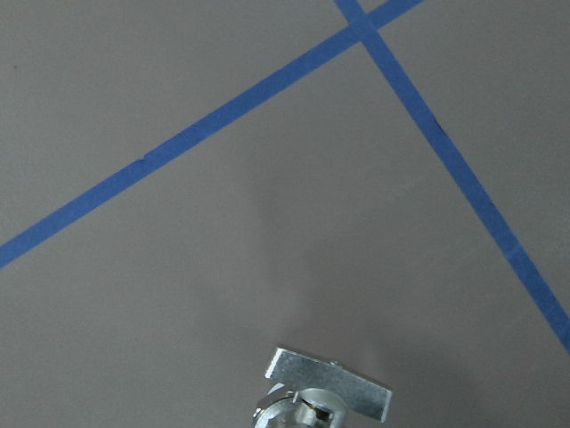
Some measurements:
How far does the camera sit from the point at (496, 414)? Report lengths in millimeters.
216
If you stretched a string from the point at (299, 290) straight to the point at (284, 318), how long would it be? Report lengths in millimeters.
17
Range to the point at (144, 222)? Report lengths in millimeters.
218
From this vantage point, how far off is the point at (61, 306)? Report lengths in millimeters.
220
